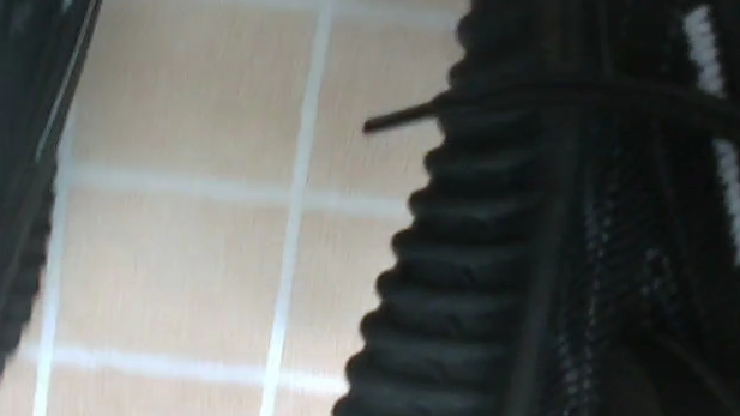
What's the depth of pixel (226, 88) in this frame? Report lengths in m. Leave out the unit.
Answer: 0.222
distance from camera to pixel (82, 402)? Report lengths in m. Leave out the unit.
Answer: 0.236
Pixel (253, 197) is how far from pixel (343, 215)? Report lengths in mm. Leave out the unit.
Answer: 20
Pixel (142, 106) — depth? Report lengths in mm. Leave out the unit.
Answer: 221
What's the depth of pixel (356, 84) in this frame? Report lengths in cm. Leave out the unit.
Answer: 22.5
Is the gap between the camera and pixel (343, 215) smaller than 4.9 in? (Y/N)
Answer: N
